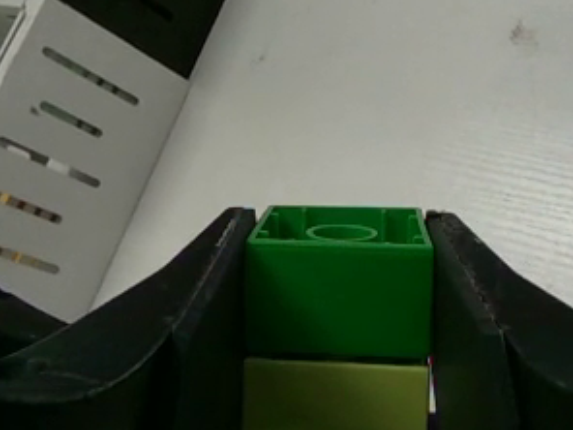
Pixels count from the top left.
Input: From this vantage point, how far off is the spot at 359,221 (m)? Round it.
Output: ~0.15 m
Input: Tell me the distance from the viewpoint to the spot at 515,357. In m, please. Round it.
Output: ~0.08 m
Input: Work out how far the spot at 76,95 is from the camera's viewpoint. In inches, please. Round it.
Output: ~20 in
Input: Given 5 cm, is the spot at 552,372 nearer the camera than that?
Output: no
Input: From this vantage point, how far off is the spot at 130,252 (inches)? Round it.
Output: ~21 in
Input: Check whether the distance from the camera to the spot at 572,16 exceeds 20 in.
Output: no
